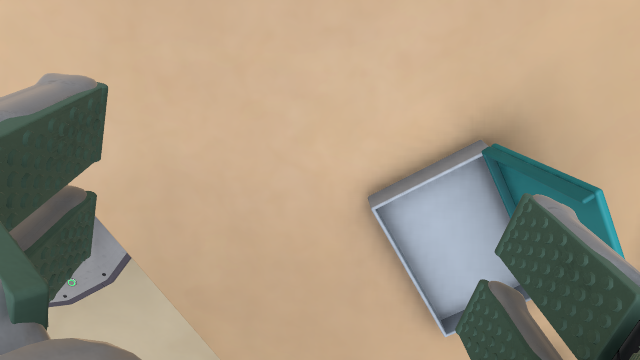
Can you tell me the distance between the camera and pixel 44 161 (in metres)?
0.087

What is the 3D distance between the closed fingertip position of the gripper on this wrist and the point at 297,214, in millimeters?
248

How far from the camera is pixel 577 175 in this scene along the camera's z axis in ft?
1.217

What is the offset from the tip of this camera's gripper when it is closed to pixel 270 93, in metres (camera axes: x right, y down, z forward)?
(-0.032, -0.076, 0.206)

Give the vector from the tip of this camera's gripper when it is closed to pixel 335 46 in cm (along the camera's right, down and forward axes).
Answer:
(1.5, -10.7, 19.4)

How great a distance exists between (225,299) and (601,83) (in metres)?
0.352

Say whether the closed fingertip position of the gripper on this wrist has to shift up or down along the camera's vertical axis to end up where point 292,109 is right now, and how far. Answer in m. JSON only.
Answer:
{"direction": "up", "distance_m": 0.065}

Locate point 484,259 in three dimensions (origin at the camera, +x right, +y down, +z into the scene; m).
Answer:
(0.143, 0.069, 0.397)

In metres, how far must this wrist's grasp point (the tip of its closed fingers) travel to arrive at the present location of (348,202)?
0.246

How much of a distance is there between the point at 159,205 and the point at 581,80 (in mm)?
339

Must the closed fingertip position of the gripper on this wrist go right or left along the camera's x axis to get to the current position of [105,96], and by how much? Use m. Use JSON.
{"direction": "left", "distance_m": 0.047}

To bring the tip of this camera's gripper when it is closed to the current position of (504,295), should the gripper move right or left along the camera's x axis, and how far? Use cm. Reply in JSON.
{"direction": "right", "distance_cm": 5.7}

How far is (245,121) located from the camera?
34.2cm

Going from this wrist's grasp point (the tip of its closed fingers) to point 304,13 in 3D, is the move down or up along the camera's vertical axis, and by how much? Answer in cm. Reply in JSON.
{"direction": "up", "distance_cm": 12.7}

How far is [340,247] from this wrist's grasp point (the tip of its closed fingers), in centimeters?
26.6

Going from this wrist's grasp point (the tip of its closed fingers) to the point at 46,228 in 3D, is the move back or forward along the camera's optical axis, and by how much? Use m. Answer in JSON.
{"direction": "back", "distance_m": 0.027}

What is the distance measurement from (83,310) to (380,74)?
1350 mm

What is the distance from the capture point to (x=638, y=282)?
3.68 inches

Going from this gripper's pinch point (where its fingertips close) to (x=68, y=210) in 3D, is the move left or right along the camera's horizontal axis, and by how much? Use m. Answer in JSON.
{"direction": "left", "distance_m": 0.057}

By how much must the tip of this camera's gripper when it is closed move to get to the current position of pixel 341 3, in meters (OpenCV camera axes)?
(0.019, -0.133, 0.183)
